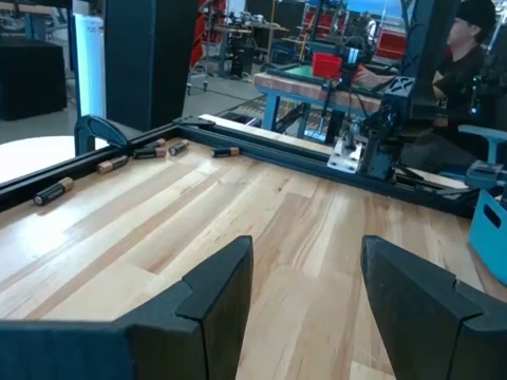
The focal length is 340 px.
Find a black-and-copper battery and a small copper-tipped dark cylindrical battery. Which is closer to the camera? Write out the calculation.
Black-and-copper battery: pixel (219, 152), depth ≈ 57.9 cm
Small copper-tipped dark cylindrical battery: pixel (52, 193), depth ≈ 37.2 cm
Depths: 37.2 < 57.9
Closer: small copper-tipped dark cylindrical battery
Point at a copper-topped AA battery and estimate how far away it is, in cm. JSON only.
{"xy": [144, 153], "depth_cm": 51.6}
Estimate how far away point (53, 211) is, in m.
0.358
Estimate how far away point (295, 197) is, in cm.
49.2
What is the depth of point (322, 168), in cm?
57.5
